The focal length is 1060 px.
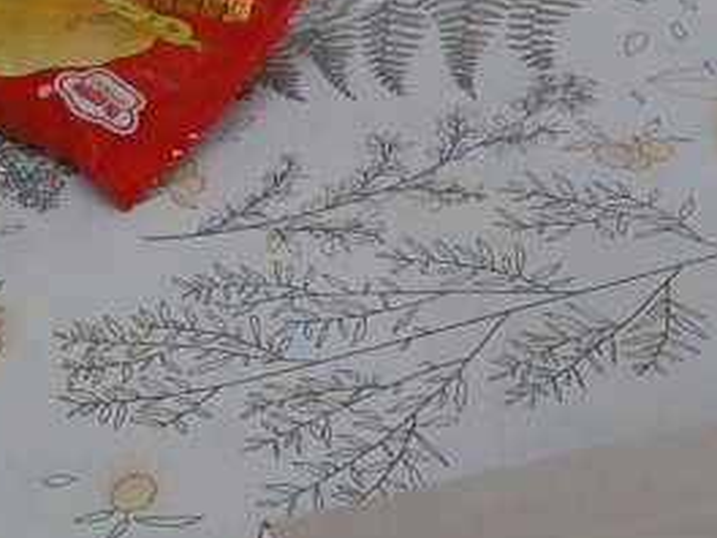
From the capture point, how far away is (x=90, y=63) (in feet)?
0.86

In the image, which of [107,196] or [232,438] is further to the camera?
[107,196]

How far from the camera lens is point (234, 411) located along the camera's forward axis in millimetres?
203

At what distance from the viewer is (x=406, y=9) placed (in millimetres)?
310

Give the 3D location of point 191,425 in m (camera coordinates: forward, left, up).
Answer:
(0.201, 0.032, -0.030)

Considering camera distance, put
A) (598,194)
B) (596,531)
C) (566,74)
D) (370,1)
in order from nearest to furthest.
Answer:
(596,531) < (598,194) < (566,74) < (370,1)

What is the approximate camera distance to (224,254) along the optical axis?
0.774 ft

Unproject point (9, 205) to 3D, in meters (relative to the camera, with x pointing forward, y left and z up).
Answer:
(0.249, 0.082, 0.015)

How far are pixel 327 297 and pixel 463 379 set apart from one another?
1.41 inches

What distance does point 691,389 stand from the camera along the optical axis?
20.7 cm

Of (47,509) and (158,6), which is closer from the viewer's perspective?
(47,509)

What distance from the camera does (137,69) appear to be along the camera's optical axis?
10.40 inches

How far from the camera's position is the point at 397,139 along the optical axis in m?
0.27

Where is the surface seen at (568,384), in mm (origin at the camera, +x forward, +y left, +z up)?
(208, -41, -23)

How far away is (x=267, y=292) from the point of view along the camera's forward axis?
0.747 ft

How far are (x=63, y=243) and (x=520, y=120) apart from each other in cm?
11.5

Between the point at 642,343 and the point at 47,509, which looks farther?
the point at 642,343

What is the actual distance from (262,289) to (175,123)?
0.05 m

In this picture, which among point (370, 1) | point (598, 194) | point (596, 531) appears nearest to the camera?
point (596, 531)

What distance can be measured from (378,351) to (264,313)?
1.03 inches

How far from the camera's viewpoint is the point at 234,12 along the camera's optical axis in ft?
0.94

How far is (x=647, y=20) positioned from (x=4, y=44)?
0.562 ft

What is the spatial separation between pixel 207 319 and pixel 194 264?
17 millimetres
